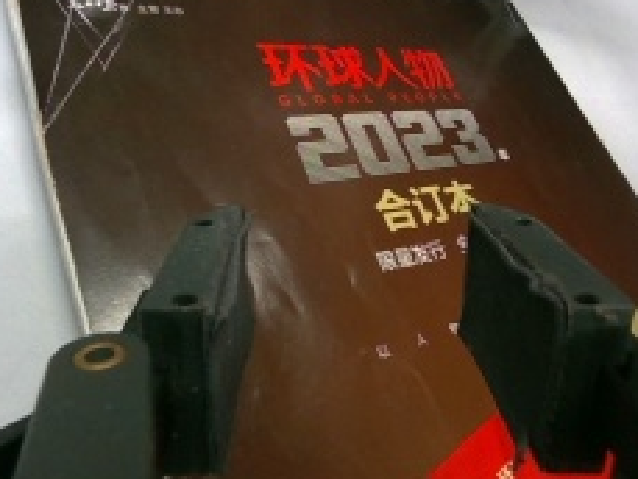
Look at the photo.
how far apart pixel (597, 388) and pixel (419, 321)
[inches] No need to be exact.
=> 4 inches
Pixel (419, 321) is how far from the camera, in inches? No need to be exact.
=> 6 inches
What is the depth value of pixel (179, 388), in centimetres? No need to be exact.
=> 7 centimetres
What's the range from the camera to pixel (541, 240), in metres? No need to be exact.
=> 0.09 metres
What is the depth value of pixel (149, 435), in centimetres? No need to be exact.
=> 6 centimetres
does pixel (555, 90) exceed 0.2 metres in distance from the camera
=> yep
